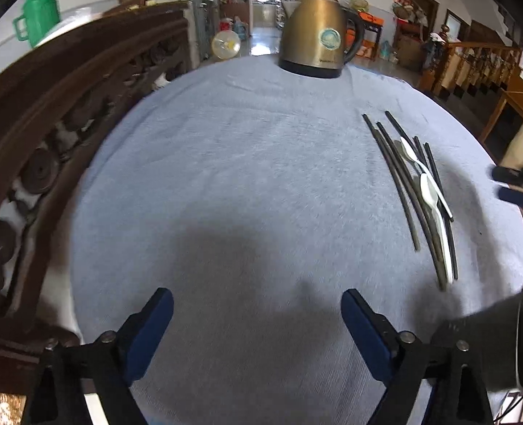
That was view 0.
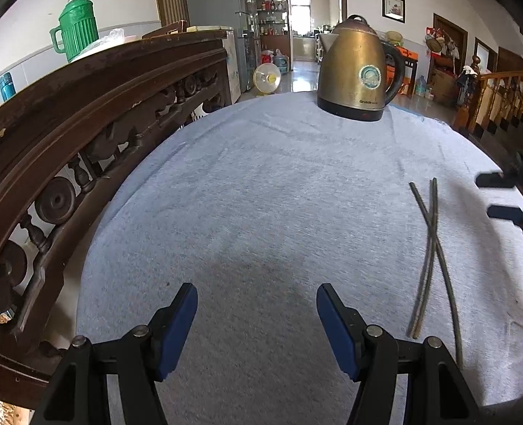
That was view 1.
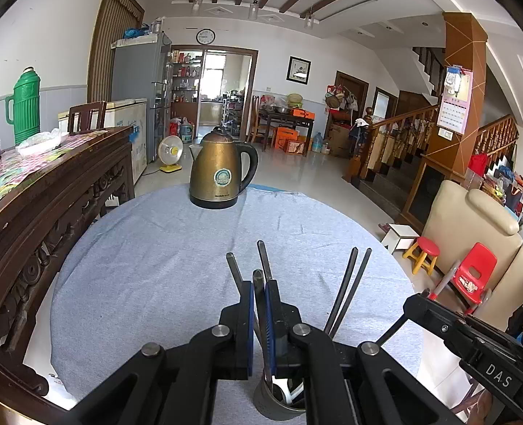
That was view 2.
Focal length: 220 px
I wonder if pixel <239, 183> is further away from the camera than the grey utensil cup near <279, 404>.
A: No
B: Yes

B

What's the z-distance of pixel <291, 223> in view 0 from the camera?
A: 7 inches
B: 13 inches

A

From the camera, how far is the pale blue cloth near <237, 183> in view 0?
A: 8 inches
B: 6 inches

A

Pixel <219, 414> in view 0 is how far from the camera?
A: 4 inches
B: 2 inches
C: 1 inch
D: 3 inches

A

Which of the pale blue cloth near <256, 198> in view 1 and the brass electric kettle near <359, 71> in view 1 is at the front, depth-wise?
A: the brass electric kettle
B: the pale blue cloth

B

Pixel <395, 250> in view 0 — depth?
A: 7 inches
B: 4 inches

A

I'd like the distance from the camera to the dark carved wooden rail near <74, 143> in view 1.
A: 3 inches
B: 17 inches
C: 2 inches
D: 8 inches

D

